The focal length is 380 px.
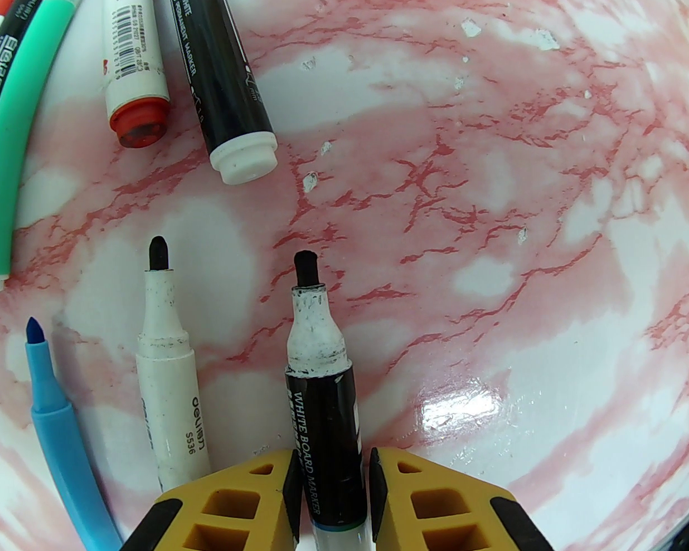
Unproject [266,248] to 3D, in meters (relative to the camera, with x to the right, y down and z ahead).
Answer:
(-0.018, -0.006, 0.088)

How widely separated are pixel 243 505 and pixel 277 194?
73mm

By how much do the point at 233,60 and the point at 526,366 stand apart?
11.0cm

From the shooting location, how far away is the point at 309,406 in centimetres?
7.6

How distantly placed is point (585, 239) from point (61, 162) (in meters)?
0.158

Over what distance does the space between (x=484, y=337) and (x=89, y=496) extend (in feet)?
0.419

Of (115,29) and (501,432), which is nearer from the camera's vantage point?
(115,29)

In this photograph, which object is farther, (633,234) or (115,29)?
(633,234)

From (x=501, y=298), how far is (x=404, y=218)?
0.034 metres

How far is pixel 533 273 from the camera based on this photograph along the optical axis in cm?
9.5

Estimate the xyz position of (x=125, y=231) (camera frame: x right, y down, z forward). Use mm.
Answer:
(-56, -11, 84)

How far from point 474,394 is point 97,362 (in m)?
0.105

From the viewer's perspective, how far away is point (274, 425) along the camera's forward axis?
90mm

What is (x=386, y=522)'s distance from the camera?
0.065m

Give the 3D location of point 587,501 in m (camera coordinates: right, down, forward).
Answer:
(0.101, 0.093, 0.105)

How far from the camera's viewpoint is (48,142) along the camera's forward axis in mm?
79

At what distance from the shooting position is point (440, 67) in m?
0.089

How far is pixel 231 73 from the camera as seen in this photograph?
71 millimetres

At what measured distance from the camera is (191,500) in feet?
0.197

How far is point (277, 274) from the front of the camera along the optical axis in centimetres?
8.8
